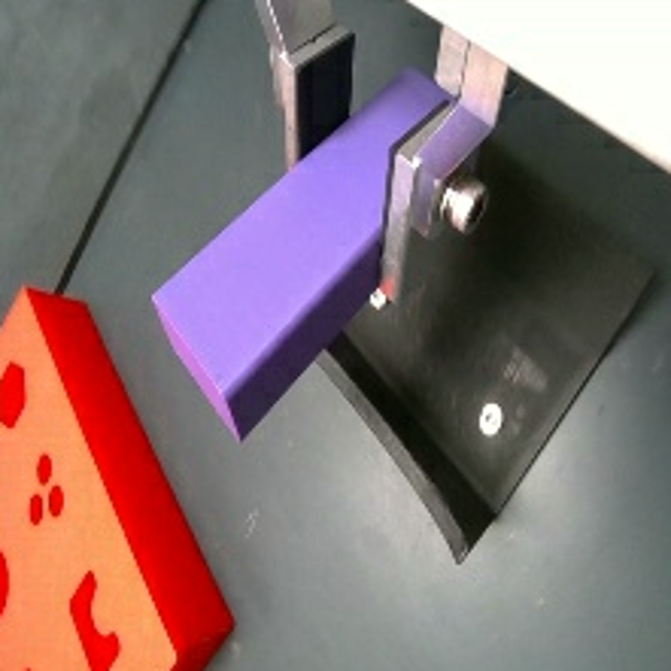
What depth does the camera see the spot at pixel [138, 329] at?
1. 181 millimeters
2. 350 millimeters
2.
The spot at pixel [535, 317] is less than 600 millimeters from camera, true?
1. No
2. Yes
2.
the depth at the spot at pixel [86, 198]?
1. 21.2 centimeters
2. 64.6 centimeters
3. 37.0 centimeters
3.
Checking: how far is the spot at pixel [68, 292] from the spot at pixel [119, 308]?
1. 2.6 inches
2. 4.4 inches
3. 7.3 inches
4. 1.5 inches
1.
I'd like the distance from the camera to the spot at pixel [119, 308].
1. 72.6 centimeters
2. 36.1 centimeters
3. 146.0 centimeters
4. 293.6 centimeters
2.
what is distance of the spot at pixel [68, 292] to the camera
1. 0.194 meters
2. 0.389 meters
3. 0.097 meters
2.
